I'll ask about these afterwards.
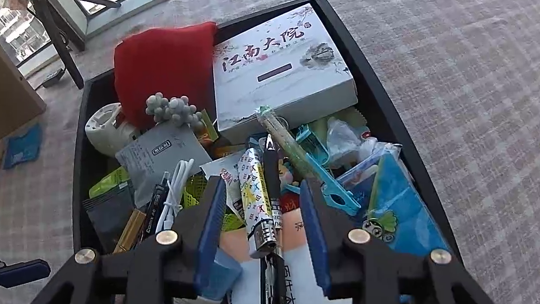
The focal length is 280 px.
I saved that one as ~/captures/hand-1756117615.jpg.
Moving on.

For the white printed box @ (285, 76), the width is 11.9cm.
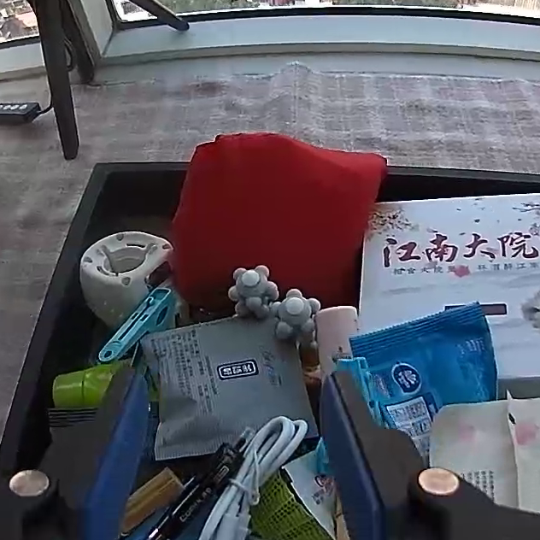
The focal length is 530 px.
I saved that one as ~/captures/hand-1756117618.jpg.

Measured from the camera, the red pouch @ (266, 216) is 27.6cm away.
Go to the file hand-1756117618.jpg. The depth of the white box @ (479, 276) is 25.0cm.
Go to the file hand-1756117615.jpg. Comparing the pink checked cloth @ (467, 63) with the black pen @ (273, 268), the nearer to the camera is the black pen.
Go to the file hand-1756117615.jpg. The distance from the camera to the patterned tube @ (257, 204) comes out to 16.8cm.
